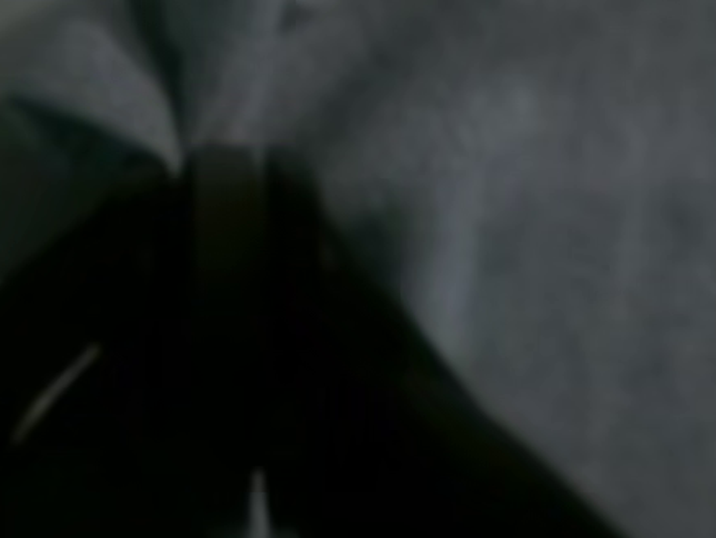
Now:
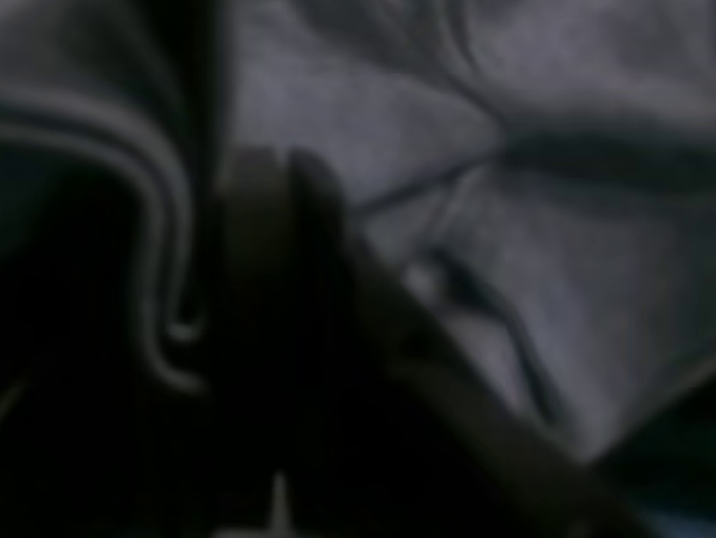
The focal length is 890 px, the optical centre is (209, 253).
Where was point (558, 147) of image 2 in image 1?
out of view
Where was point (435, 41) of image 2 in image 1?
out of view
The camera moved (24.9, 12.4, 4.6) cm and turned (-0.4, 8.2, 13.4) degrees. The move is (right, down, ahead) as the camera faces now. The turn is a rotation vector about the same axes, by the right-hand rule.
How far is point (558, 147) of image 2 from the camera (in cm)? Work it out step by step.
Same point in image 1: out of view, so can't triangulate
Depth ≈ 23.8 cm
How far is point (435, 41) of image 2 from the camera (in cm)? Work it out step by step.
Same point in image 1: out of view, so can't triangulate
Depth ≈ 21.6 cm
